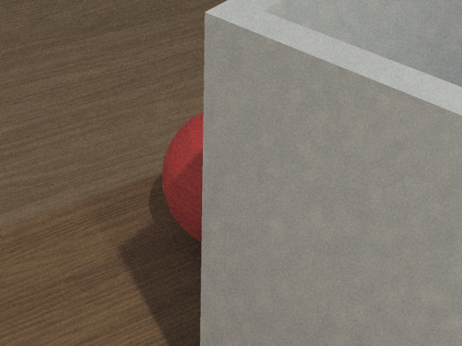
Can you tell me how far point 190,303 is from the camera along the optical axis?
347mm

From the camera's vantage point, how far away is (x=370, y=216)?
0.196 m

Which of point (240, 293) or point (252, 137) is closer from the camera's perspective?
point (252, 137)

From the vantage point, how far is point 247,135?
0.211m

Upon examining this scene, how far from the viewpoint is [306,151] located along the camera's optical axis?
200mm

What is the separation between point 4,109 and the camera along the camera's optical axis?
6.833 ft

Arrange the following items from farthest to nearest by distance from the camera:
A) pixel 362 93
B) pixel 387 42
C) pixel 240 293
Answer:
pixel 387 42
pixel 240 293
pixel 362 93

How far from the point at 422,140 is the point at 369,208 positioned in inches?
1.10

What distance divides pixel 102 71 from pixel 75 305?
6.454 ft

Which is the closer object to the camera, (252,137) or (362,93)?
(362,93)

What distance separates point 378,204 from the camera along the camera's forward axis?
19.3 cm

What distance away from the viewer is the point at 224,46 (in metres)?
0.200

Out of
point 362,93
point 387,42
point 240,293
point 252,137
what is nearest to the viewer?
point 362,93

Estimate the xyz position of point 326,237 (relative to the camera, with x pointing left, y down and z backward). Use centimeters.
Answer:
(-2.6, 1.8, -21.1)

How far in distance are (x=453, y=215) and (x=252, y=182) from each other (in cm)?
6.2

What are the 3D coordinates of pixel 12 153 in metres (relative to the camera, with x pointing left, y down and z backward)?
(0.553, -0.050, -1.930)

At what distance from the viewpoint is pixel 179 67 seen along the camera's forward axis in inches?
90.06

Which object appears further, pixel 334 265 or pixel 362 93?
pixel 334 265

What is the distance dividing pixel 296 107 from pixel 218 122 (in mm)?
30

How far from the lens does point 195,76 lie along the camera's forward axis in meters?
2.252

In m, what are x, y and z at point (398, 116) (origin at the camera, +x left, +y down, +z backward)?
(-0.038, -0.013, -0.176)

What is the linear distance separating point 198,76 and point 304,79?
2084 millimetres
